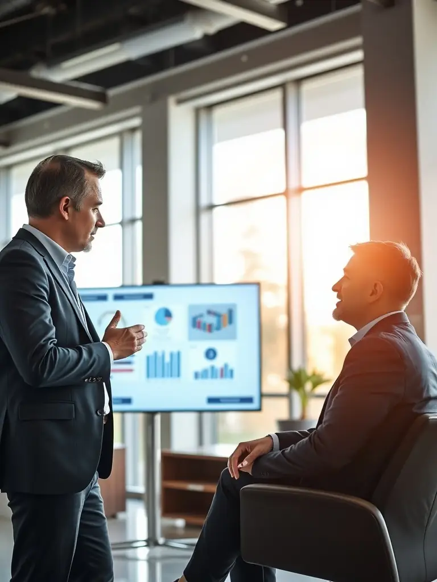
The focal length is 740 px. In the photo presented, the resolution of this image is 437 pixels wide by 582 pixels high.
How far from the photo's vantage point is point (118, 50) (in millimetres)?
6152

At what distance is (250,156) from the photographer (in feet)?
22.4

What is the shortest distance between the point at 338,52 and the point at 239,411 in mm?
3034

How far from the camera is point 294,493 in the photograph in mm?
2195

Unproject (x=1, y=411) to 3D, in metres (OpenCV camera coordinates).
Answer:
(-0.59, 0.33, 2.00)

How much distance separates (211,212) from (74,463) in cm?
532

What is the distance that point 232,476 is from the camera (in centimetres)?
243

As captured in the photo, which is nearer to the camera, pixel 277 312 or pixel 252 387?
pixel 252 387

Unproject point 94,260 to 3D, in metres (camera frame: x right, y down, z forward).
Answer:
(-1.38, -0.35, 8.19)

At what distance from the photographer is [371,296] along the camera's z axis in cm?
242

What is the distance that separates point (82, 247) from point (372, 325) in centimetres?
95

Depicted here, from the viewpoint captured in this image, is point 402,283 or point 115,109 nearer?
point 402,283

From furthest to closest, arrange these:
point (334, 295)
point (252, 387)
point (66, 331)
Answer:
point (334, 295)
point (252, 387)
point (66, 331)

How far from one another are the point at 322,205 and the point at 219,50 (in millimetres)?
1693

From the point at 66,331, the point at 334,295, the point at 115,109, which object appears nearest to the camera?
the point at 66,331

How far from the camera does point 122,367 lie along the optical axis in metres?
4.72

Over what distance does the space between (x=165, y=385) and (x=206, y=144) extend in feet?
10.7

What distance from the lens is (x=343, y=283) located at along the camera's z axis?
8.31ft

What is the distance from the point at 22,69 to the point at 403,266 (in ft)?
19.7

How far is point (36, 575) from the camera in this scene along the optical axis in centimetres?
197

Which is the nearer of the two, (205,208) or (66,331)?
(66,331)

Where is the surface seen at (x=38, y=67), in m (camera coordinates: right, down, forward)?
(-1.67, -2.07, 6.81)

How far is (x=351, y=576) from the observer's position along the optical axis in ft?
6.85
